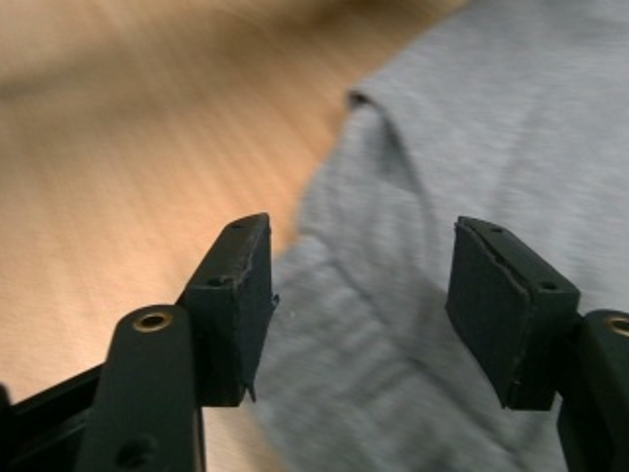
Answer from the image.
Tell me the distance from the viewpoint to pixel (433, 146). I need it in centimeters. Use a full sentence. From the lens, pixel (433, 146) is about 16.6 centimeters away.
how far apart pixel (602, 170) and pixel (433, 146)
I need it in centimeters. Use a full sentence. The actual distance between pixel (602, 170) and pixel (433, 146) is close to 6.5 centimeters.
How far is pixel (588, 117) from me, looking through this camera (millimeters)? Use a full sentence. Pixel (588, 117) is at a depth of 173 millimeters.
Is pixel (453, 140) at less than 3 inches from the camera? no
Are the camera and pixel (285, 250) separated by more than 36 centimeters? no
